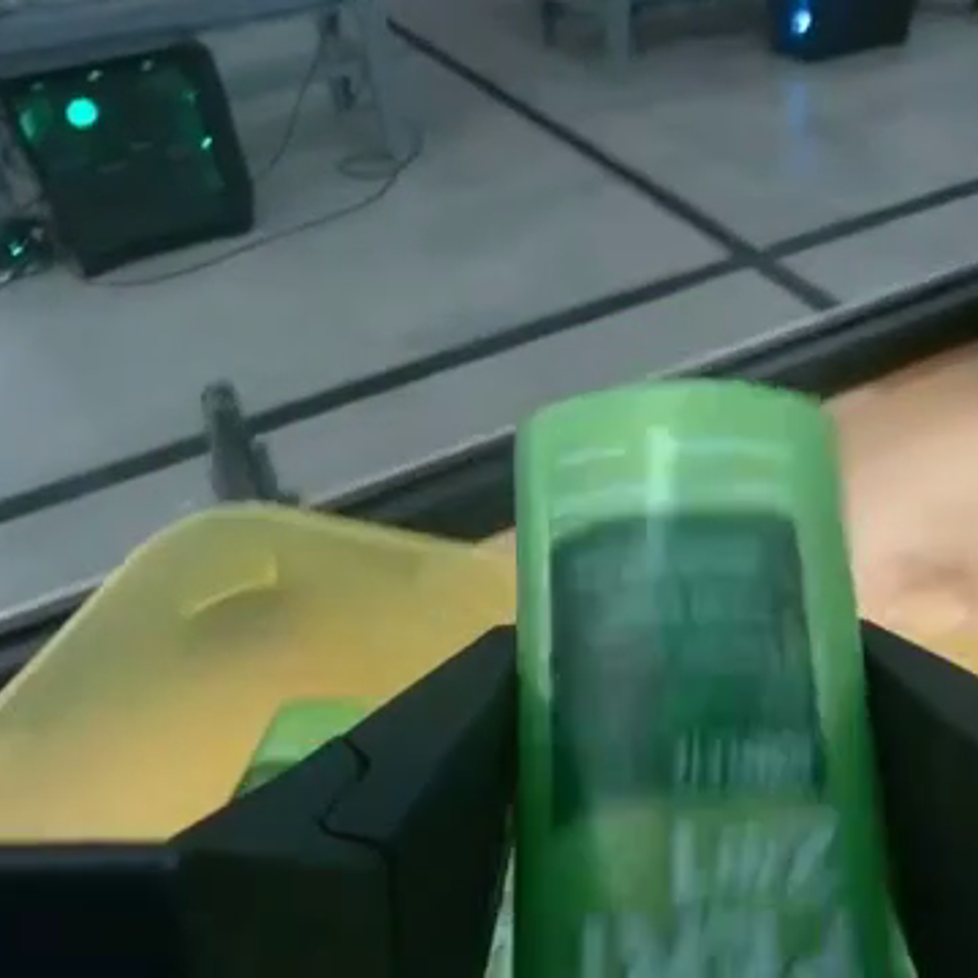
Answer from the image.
- does the tool need to go right to center on the yellow bin at (273, 607)
- Nope.
- Please report the distance between the fingertips and the green Pert bottle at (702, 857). Answer in cm. Say it as you would aloud.
- Four centimetres.
- Give the along-axis distance from the fingertip plane to the yellow bin at (273, 607). Answer in cm. Say it as you would aloud.
- Seven centimetres.
